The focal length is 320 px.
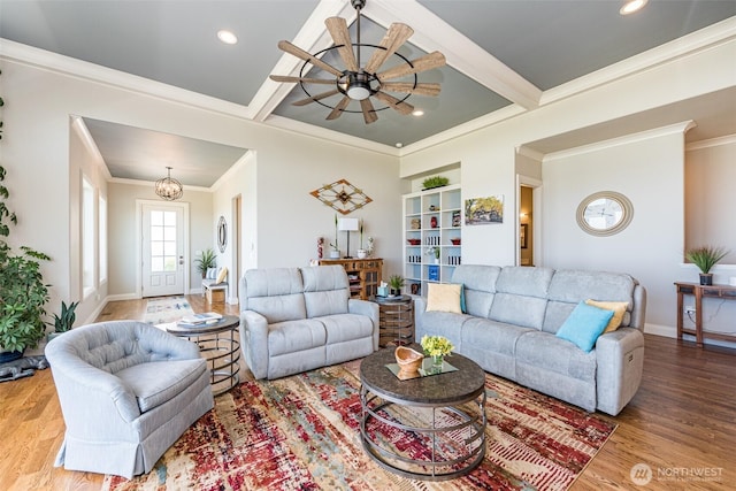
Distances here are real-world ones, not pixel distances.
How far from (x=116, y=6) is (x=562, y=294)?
4672 millimetres

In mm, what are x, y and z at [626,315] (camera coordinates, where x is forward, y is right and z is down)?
(2643, 2138, 581)

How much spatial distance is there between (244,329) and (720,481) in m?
3.46

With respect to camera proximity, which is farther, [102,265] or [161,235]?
[161,235]

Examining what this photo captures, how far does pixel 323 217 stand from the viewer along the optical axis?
5539mm

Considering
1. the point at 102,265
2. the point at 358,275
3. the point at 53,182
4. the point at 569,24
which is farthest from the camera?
the point at 102,265

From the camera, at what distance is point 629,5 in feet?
8.63

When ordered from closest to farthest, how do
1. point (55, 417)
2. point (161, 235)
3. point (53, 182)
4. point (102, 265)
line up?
point (55, 417) < point (53, 182) < point (102, 265) < point (161, 235)

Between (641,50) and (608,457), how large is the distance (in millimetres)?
3808

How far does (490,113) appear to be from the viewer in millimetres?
4789

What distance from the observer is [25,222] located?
11.0ft

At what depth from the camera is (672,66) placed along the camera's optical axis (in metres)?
3.30

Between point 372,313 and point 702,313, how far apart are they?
13.5 feet

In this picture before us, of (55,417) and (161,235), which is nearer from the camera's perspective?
(55,417)

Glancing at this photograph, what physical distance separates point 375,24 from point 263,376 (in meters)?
3.33

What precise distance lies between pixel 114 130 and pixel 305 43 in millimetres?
3003

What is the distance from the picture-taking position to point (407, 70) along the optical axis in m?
2.40

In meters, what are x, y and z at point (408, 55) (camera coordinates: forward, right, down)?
(3.37, 0.43, -2.00)

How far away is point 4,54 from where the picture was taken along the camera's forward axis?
10.4ft

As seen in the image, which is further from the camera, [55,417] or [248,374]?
[248,374]

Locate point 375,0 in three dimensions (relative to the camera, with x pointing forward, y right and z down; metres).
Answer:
(2.51, 0.06, -1.93)

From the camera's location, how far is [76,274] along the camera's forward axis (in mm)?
3965

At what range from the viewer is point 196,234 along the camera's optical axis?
854cm
